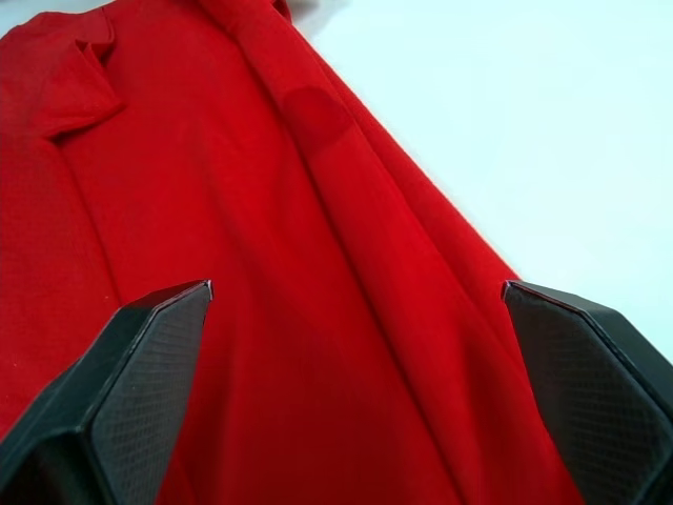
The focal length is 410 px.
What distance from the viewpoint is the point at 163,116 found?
0.744 feet

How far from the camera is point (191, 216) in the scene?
184 mm

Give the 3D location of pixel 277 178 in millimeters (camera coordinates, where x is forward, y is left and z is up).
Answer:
(191, 28, 33)

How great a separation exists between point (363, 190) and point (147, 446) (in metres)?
0.12

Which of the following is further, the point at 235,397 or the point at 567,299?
the point at 235,397

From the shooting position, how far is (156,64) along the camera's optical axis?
252 mm

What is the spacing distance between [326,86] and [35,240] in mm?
154

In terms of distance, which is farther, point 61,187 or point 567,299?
point 61,187

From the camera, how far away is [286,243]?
166 mm

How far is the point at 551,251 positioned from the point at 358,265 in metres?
0.07

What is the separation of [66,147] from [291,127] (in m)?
0.13

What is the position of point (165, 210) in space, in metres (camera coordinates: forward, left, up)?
(0.189, 0.079, 0.018)

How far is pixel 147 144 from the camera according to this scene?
8.66 inches

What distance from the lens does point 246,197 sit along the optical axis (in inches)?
7.20

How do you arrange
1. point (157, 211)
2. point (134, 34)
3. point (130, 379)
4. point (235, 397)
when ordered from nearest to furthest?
point (130, 379)
point (235, 397)
point (157, 211)
point (134, 34)

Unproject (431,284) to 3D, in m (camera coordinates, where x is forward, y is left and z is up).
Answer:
(0.138, -0.032, -0.011)

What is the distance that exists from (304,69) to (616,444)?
19.5 cm

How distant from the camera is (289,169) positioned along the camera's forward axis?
0.633 feet

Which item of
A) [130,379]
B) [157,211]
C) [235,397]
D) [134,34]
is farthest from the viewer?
[134,34]

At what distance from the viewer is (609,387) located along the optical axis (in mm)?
64

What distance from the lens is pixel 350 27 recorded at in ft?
0.87

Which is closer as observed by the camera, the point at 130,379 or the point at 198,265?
the point at 130,379

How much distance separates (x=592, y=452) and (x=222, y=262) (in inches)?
5.37
